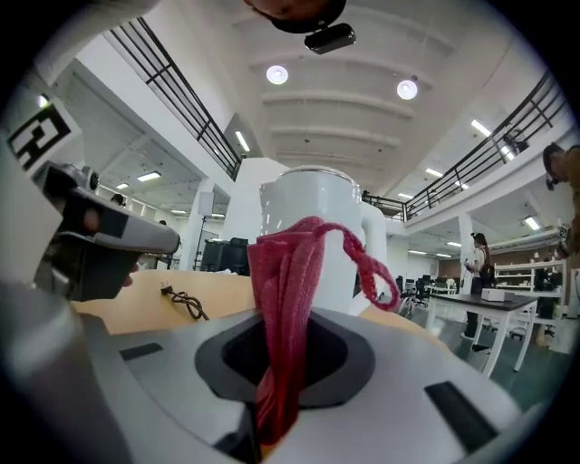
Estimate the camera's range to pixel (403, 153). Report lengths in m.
About 4.273 metres.
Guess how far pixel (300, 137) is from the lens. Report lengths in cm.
About 549.6 centimetres.
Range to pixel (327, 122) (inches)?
About 175.0 inches.
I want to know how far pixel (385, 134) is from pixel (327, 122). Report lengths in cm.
About 234.3 centimetres.
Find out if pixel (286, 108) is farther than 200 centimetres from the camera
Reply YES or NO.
YES.
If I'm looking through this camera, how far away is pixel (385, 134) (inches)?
About 155.3 inches.
